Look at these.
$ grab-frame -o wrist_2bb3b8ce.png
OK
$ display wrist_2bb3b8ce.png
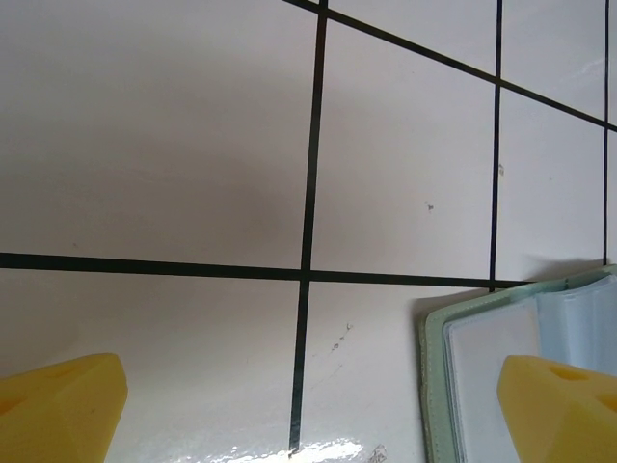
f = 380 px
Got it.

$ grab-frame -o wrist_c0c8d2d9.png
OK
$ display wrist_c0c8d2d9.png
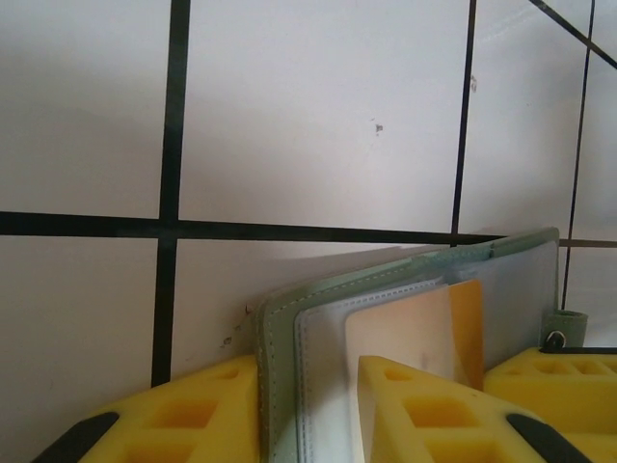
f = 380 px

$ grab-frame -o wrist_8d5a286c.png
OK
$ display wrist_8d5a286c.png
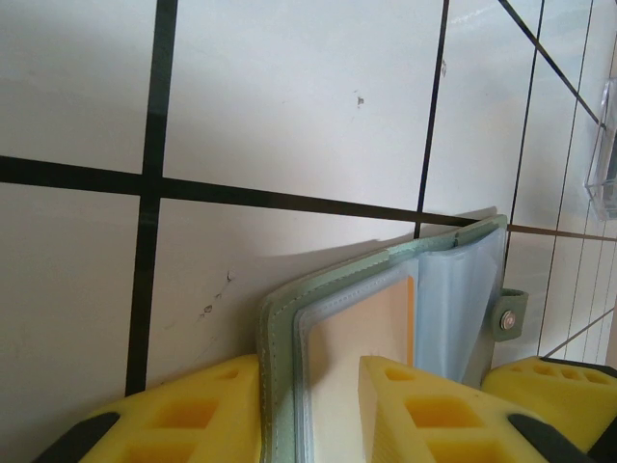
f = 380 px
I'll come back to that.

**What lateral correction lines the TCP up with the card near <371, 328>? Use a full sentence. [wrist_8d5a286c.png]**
In the left-right direction, the card near <371, 328> is displaced from the claw by 18 mm to the right.

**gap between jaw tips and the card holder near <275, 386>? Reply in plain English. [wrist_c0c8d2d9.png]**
Distance from the fingertips to the card holder near <275, 386>: 10 mm.

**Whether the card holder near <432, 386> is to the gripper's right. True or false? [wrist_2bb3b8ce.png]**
True.

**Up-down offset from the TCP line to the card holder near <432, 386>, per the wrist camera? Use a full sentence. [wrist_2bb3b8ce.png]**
To bring the jaws onto the card holder near <432, 386> vertically in the wrist view, the gripper should travel 54 mm down.

